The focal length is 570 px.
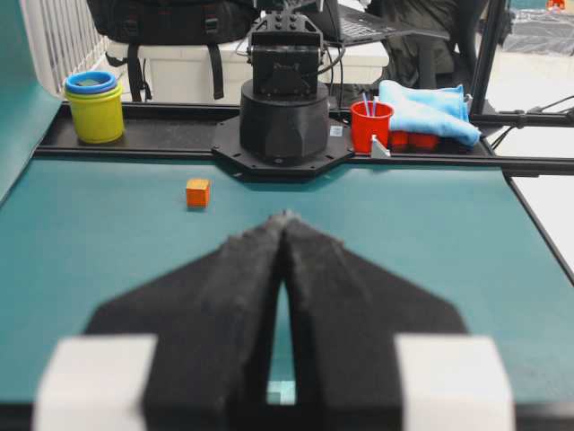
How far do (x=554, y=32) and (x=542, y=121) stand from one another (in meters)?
2.784

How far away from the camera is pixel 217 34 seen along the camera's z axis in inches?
45.31

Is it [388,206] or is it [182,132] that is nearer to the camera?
[388,206]

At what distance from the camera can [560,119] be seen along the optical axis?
784 mm

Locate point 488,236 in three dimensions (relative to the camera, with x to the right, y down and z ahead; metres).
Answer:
(0.193, 0.022, 0.520)

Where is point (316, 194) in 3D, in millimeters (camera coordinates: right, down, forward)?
(40, -18, 586)

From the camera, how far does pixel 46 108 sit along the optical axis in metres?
0.688

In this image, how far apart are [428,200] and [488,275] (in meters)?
0.130

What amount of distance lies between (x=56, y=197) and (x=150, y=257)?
0.504 feet

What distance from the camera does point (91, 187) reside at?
591mm

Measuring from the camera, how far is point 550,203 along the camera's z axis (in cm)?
59.1

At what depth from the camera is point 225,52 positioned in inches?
46.05

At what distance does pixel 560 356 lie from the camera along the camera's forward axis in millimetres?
388

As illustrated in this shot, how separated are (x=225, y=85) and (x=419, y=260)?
815 millimetres

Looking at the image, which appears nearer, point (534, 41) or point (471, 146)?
point (471, 146)

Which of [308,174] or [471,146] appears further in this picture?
[471,146]

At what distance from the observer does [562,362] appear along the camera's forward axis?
0.382 m

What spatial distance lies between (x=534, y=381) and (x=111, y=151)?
1.586ft

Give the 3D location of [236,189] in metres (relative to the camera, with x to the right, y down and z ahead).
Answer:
(-0.042, -0.023, 0.591)

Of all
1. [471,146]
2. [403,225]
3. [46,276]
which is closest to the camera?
[46,276]

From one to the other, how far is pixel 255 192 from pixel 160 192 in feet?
0.318

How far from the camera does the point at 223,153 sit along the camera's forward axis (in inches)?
24.43

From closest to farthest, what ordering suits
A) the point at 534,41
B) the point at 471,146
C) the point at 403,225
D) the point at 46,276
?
the point at 46,276
the point at 403,225
the point at 471,146
the point at 534,41
